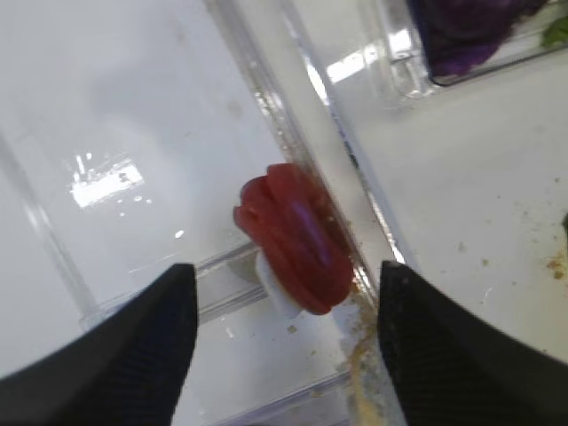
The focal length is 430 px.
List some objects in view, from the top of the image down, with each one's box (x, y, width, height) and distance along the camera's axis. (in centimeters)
- purple cabbage: [414, 0, 133, 76], 23.5 cm
- clear plastic container: [373, 0, 195, 98], 25.1 cm
- clear plastic container: [283, 0, 285, 361], 25.8 cm
- red plastic object: [233, 163, 120, 151], 21.6 cm

